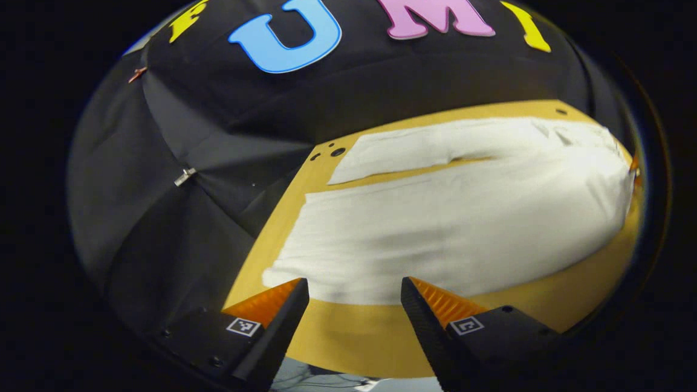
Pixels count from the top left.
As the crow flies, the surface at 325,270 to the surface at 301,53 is 55 centimeters.
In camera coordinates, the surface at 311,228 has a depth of 33 centimeters.
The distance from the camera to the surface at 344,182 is 41 centimeters.
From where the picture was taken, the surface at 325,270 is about 24 centimeters away.
